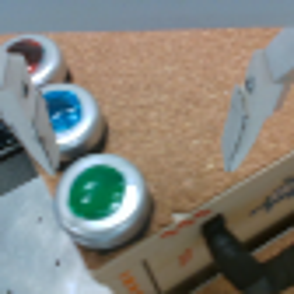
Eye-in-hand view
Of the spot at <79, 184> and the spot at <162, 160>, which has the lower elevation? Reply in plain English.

It's the spot at <162, 160>.

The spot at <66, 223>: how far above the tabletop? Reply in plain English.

It's 35 mm up.

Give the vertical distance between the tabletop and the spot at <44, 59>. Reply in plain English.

Its height is 39 mm.

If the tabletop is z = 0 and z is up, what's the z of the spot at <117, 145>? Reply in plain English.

It's 0 mm up.

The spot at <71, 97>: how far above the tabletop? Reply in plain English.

Its height is 42 mm.

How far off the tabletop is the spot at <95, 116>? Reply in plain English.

Its height is 33 mm.

